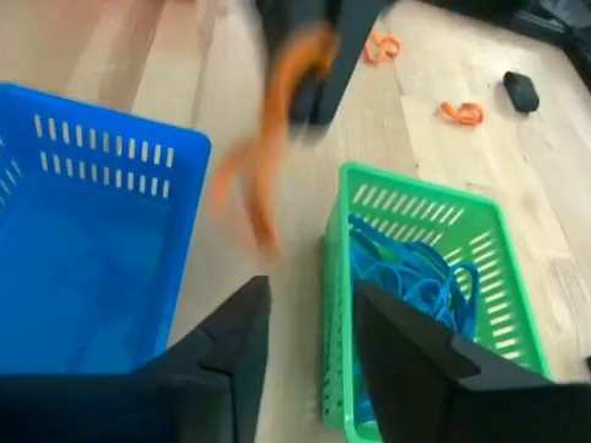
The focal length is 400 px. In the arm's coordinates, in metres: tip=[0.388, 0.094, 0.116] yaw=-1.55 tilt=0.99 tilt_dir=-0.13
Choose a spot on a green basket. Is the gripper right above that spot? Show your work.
Green basket: pixel (421, 283)
Going straight down, the gripper lands at: (245, 391)
Offset right in the image ≈ 0.094 m
Offset up in the image ≈ 0.055 m
Image right, in the arm's axes = (cos(yaw), sin(yaw)) = (cos(-1.55), sin(-1.55)) = (0.021, -1.000)
Image up, in the arm's axes = (-sin(yaw), cos(yaw)) = (1.000, 0.021)
Move = offset right · image right + offset up · image up = 0.094 · (0.021, -1.000) + 0.055 · (1.000, 0.021) = (0.057, -0.093) m
Target = tip + move = (0.388, 0.094) + (0.057, -0.093) = (0.445, 0.001) m
Distance to move = √(0.057² + (-0.093)²) = 0.109 m
Lined up (within 0.02 m)? 0.109 ≥ 0.02, so no
